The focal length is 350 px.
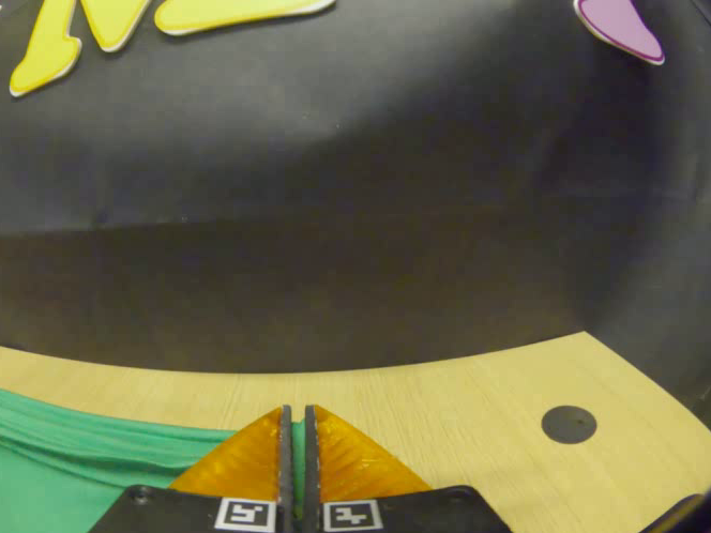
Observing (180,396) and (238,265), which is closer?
(238,265)

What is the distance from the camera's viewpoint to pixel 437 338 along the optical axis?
1.062 ft

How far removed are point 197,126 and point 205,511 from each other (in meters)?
0.24

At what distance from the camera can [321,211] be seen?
239mm

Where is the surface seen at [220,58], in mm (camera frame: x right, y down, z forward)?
(-91, -170, 190)

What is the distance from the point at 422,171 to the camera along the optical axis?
9.22 inches

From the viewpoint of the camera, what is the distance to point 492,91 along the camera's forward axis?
211 millimetres

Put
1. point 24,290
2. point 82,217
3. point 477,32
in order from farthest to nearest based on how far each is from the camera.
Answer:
point 24,290 > point 82,217 > point 477,32

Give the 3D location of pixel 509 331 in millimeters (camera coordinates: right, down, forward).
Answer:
(166, 78, 337)

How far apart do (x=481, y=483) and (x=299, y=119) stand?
317 millimetres

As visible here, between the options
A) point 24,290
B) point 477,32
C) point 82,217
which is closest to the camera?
point 477,32

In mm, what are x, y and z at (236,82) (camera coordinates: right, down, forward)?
(-78, -145, 197)

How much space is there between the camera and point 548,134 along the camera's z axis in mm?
229

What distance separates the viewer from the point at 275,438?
4.31 inches

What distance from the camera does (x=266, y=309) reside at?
0.28 meters

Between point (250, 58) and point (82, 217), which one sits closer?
point (250, 58)

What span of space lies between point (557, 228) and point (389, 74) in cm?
20.7

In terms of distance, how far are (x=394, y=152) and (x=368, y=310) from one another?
148 millimetres

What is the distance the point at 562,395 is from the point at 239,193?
1.163ft

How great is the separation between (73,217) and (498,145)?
1.143 ft

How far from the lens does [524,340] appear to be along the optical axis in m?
0.35

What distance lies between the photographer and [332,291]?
27.6cm
